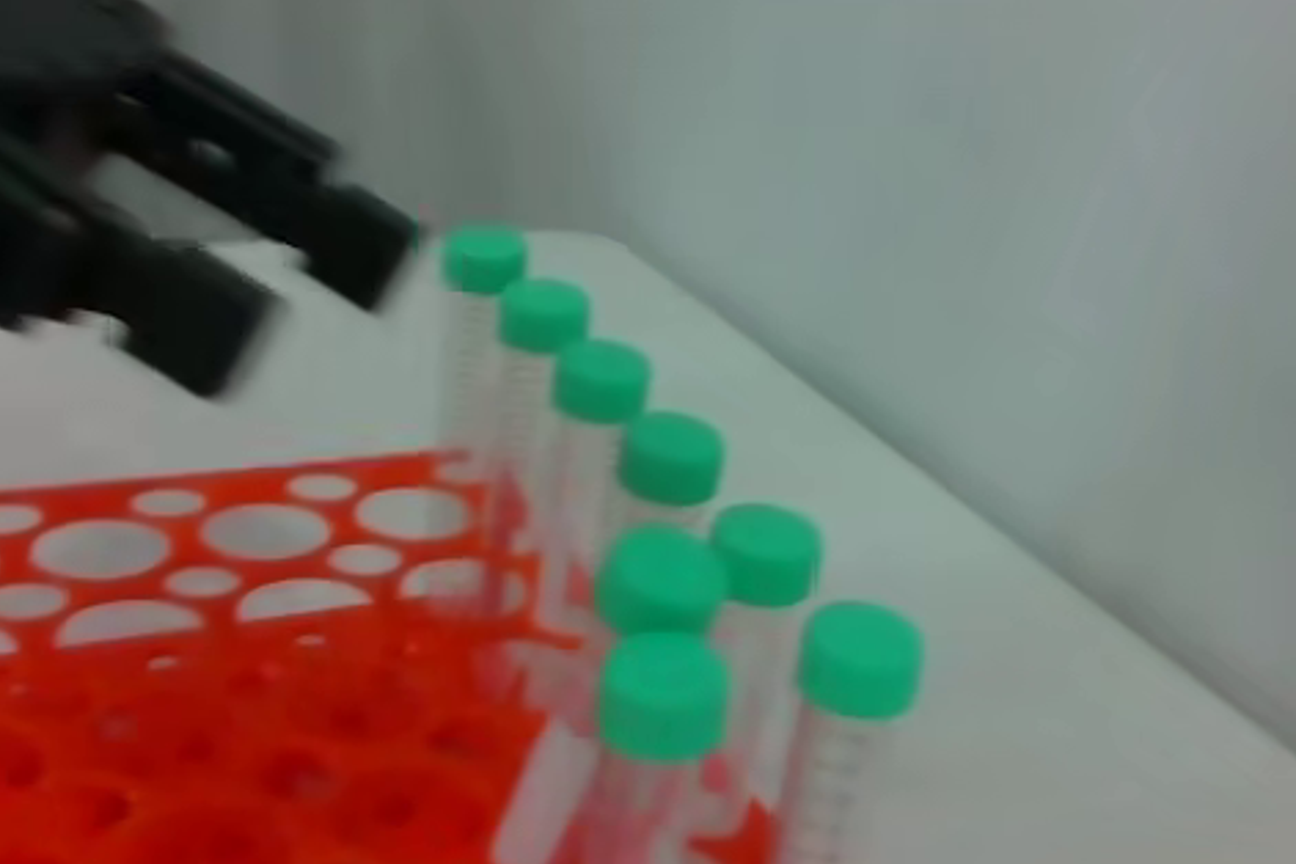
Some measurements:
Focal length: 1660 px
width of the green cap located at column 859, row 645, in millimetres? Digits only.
19

